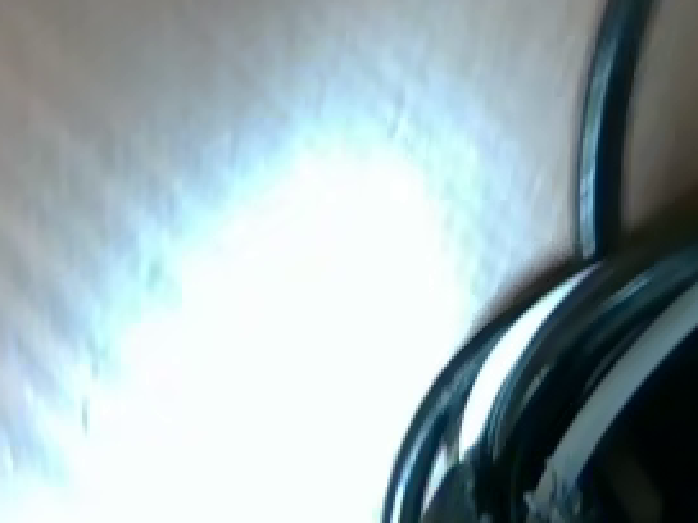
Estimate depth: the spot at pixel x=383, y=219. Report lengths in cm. ~10 centimetres
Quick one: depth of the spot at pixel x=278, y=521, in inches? ~5 inches
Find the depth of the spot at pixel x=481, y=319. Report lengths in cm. ~10 centimetres
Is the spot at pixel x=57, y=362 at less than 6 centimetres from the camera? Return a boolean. false
